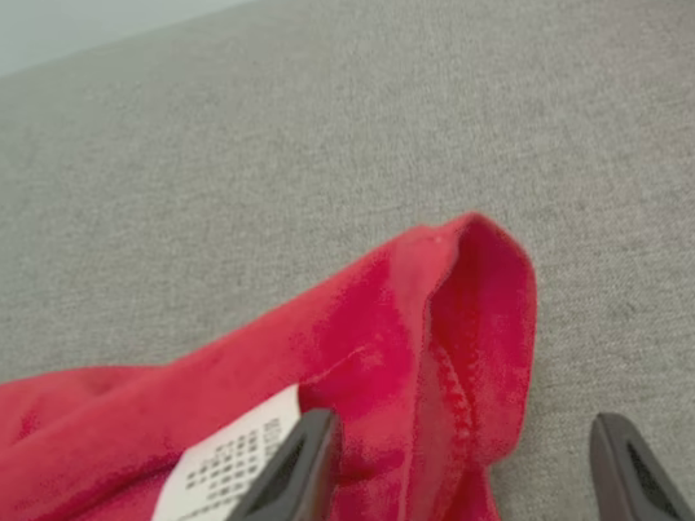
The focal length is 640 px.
Question: the depth at pixel (627, 410)?
Options: 10.8 inches | 5.2 inches
Answer: 5.2 inches

Question: please estimate depth for pixel (64, 312)
Options: 13.0 inches | 8.7 inches
Answer: 8.7 inches

Question: How far away does pixel (271, 239) sit from the point where this was shot?
Options: 8.3 inches | 35.7 inches | 4.0 inches | 17.2 inches
Answer: 8.3 inches

Question: How far does the camera sit from pixel (123, 431)?
Options: 5.3 inches | 18.5 inches | 9.9 inches
Answer: 5.3 inches

Question: what depth is pixel (232, 39) at
Options: 6.8 inches | 13.3 inches | 26.0 inches | 3.5 inches
Answer: 13.3 inches

